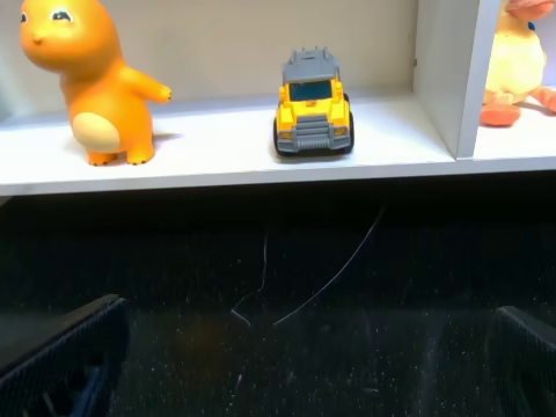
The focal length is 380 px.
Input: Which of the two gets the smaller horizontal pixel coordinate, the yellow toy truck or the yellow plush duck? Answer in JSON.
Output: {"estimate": "the yellow toy truck"}
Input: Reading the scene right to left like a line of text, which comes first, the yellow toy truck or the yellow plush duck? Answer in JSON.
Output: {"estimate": "the yellow plush duck"}
